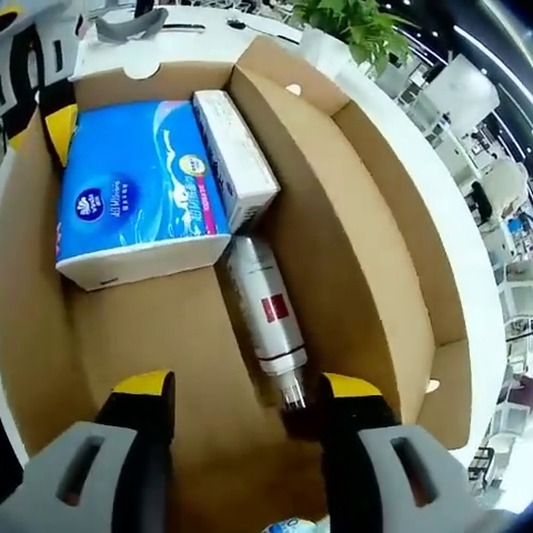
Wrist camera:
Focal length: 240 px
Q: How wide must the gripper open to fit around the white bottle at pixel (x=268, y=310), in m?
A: 0.029 m.
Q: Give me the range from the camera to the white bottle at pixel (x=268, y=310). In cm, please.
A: 14.0 cm.
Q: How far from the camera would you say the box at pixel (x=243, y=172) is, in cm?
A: 12.6 cm.
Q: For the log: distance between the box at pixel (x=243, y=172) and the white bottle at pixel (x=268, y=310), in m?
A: 0.082 m.
